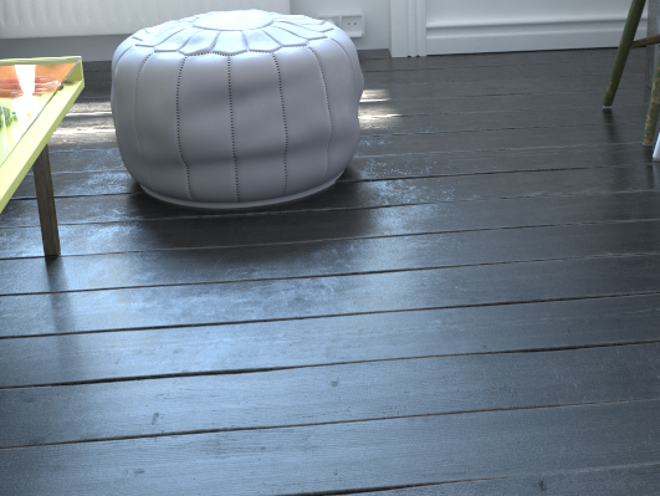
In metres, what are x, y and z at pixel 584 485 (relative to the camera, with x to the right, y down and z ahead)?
(0.35, 0.32, 1.52)

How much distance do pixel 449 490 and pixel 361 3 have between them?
2.61 meters

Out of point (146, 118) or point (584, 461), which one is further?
point (146, 118)

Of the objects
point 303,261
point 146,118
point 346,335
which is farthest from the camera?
point 146,118

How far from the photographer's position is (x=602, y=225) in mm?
2341

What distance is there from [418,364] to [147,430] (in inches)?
17.6

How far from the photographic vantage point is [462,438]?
1646 mm

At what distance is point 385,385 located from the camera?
1.79 meters

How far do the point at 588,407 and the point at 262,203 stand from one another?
1.07m

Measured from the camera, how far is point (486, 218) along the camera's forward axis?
241 cm

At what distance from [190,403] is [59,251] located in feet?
2.29

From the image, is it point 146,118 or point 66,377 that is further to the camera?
point 146,118

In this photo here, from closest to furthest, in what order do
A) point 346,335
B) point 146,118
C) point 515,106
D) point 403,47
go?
1. point 346,335
2. point 146,118
3. point 515,106
4. point 403,47

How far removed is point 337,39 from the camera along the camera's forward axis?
2.57 meters

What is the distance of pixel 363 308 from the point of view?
204cm

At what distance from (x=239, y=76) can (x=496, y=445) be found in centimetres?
110

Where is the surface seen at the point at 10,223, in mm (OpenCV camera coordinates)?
(-709, -60, 2516)

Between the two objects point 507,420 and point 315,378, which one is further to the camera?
point 315,378

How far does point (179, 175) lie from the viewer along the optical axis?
98.7 inches

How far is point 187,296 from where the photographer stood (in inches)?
83.9

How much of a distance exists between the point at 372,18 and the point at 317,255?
181 cm

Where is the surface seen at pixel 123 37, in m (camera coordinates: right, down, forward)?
(-0.73, -0.74, 3.87)

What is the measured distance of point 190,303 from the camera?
2103 millimetres
